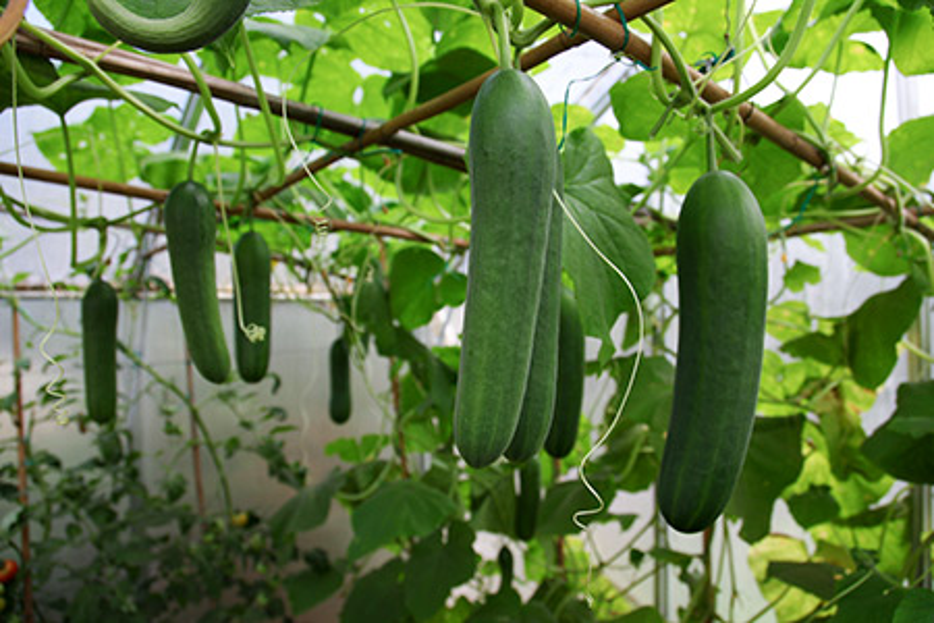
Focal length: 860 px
Out of the cucumber located at x=501, y=260 and the thin tendril located at x=621, y=405, closest to the camera is the cucumber.
A straight line from the cucumber located at x=501, y=260 to the thin tendril located at x=621, y=405 would be 13 cm long.
In this image, the depth of the point at x=710, y=212 is roughly 47 cm.
In this image, the depth of the point at x=507, y=306 is roughly 39 cm.
The estimated depth of the point at x=723, y=366 from the camera is 45 cm.
The picture puts the point at x=544, y=335 at a depth of 44 cm.
